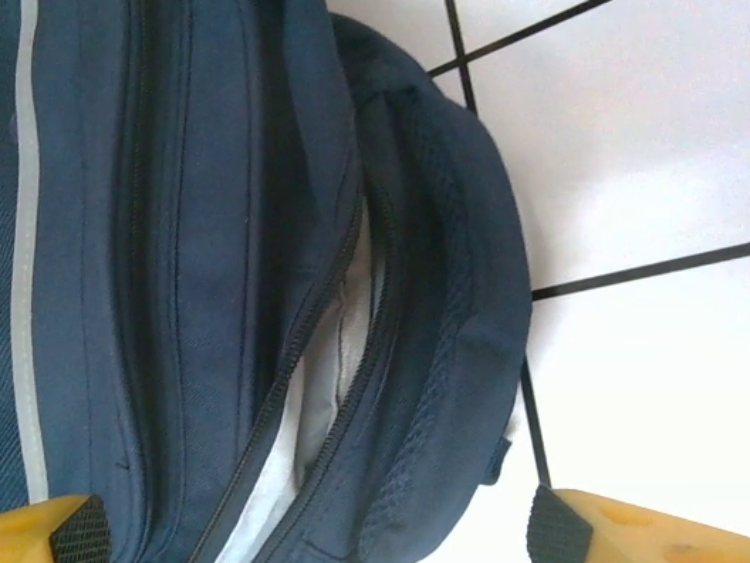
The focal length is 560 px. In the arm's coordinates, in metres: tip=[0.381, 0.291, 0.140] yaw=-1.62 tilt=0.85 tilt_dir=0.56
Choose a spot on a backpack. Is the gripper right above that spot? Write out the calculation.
Backpack: pixel (189, 260)
Where the gripper would land: (480, 479)
Error right in the picture ≈ -0.072 m
Error up in the picture ≈ 0.069 m
Picture right, in the arm's axes = (cos(yaw), sin(yaw)) = (cos(-1.62), sin(-1.62)) = (-0.049, -0.999)
Picture up, in the arm's axes = (-sin(yaw), cos(yaw)) = (0.999, -0.049)
Move = error right * picture right + error up * picture up = -0.072 * (-0.049, -0.999) + 0.069 * (0.999, -0.049) = (0.072, 0.069) m
Target = tip + move = (0.381, 0.291) + (0.072, 0.069) = (0.453, 0.360) m
Length of the move = sqrt(0.072^2 + 0.069^2) = 0.100 m
Lined up (within 0.02 m)? 0.100 >= 0.02, so no
